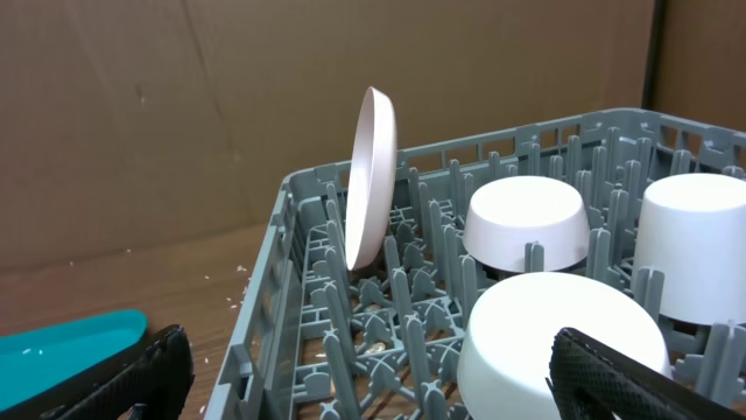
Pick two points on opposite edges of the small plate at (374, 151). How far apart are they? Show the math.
Actual span ≈ 15.4 cm
Edges: (362, 266), (381, 94)
Span in pixels = √((381 - 362)² + (266 - 94)²) = 173 px
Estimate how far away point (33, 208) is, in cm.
58.7
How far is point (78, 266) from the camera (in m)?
0.607
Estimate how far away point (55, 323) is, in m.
0.470
